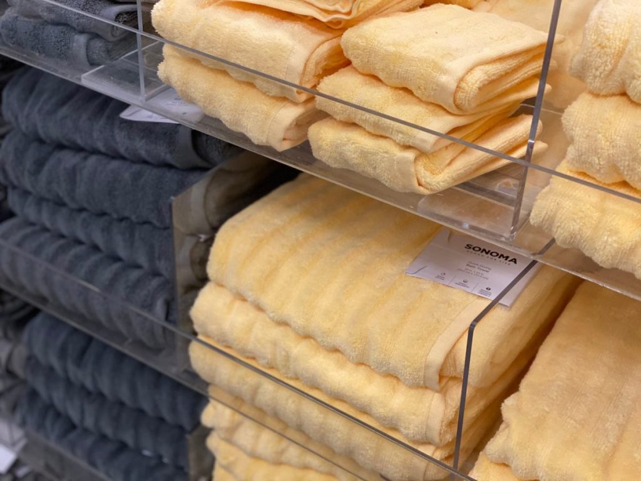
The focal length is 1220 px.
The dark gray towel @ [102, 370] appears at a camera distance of 1.78 metres.
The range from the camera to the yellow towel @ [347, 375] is 1.37 metres.
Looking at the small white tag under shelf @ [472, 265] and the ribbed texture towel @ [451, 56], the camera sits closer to the ribbed texture towel.
